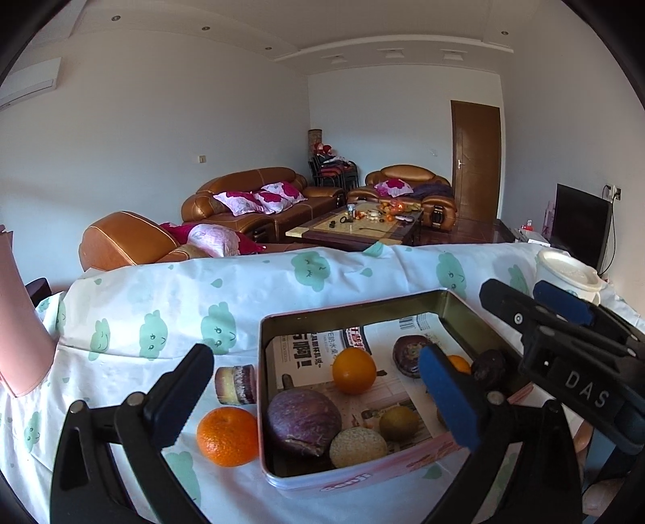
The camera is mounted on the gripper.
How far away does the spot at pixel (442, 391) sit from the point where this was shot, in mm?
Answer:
78 millimeters
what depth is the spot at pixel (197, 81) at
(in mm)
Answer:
1955 millimeters
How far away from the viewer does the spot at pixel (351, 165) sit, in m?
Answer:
3.916 meters
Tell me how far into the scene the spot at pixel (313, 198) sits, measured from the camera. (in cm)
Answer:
324.4 centimeters
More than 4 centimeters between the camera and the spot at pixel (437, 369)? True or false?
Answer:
true
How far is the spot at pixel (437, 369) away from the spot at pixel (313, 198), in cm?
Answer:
334.4 centimeters
